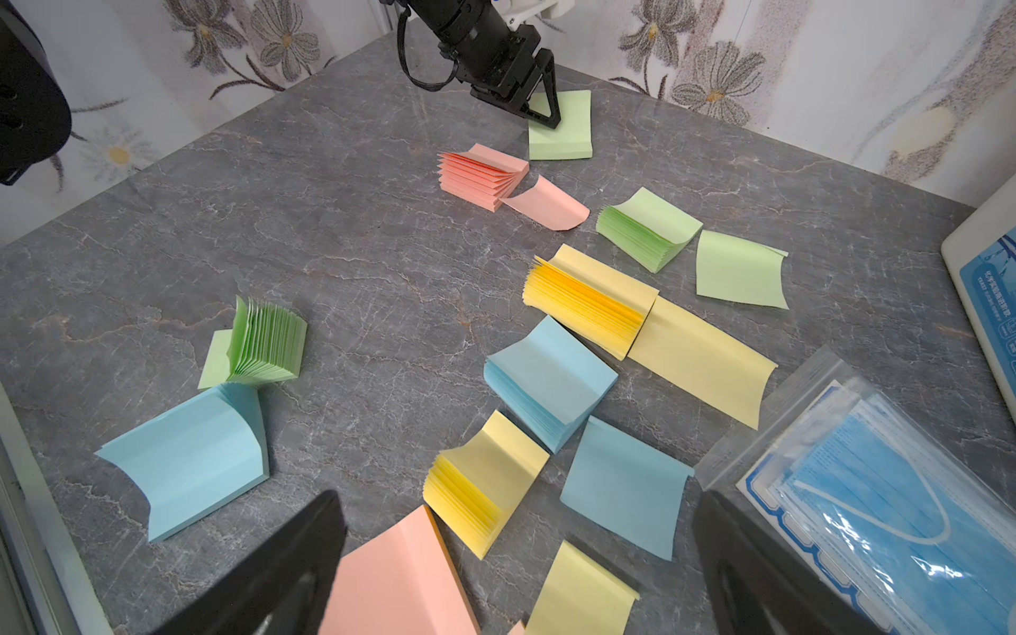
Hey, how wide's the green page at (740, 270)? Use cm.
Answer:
7.9cm.
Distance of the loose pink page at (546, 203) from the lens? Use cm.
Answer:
41.4cm.
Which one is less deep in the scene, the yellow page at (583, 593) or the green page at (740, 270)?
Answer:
The yellow page.
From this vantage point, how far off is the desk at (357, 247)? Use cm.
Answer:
39.9cm.
